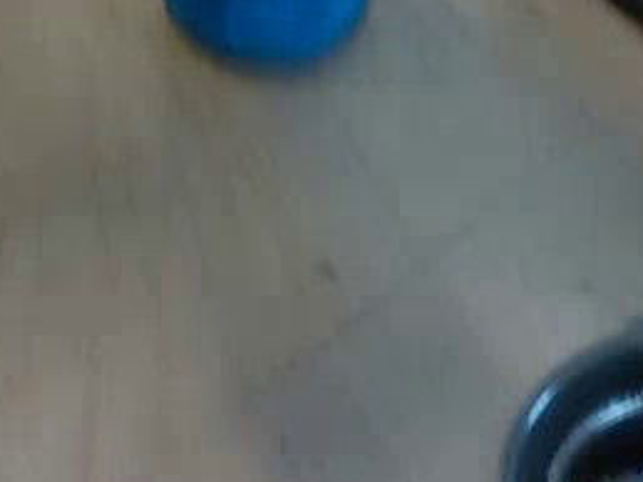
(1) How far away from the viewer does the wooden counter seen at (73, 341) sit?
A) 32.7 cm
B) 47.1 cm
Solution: A) 32.7 cm
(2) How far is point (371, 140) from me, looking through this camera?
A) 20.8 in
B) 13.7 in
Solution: B) 13.7 in
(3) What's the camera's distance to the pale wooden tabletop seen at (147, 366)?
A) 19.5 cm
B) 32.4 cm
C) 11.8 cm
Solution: B) 32.4 cm
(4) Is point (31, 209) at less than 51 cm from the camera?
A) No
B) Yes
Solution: B) Yes
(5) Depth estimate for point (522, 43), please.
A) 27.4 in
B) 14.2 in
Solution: B) 14.2 in
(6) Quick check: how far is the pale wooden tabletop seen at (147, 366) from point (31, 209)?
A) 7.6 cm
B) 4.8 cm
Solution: B) 4.8 cm
